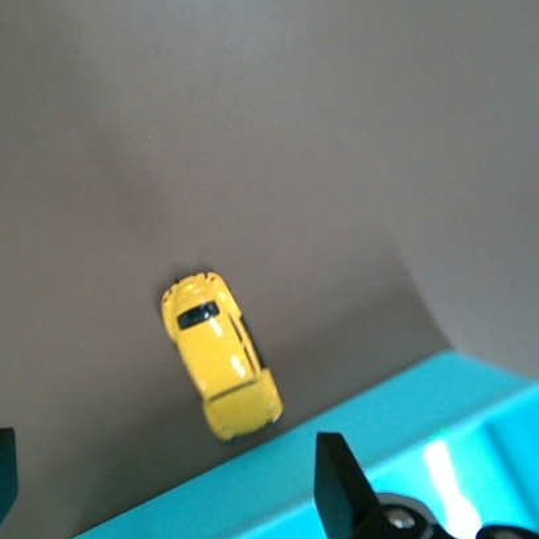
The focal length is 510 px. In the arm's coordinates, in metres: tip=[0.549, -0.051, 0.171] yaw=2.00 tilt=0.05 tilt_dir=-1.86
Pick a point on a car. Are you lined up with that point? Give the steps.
Car: pixel (219, 358)
Spot straight below the gripper: (193, 336)
Error right in the image ≈ 0.016 m
Error up in the image ≈ -0.014 m
Image right, in the arm's axes = (cos(yaw), sin(yaw)) = (cos(2.00), sin(2.00)) = (-0.416, 0.909)
Image up, in the arm's axes = (-sin(yaw), cos(yaw)) = (-0.909, -0.416)
Move = error right × image right + error up × image up = 0.016 × (-0.416, 0.909) + (-0.014) × (-0.909, -0.416) = (0.006, 0.020) m
Goal = tip + move = (0.549, -0.051) + (0.006, 0.020) = (0.555, -0.031) m
Length of the move = √(0.006² + 0.020²) = 0.021 m
Lined up (within 0.02 m)? 0.021 ≥ 0.02, so no
